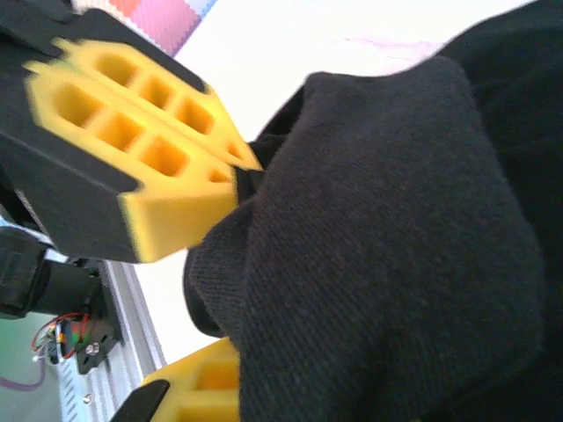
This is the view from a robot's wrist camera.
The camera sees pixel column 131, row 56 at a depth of 0.10 metres.
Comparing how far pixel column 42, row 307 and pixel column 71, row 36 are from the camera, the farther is pixel column 42, row 307.
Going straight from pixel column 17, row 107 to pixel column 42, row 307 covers 0.40 metres.
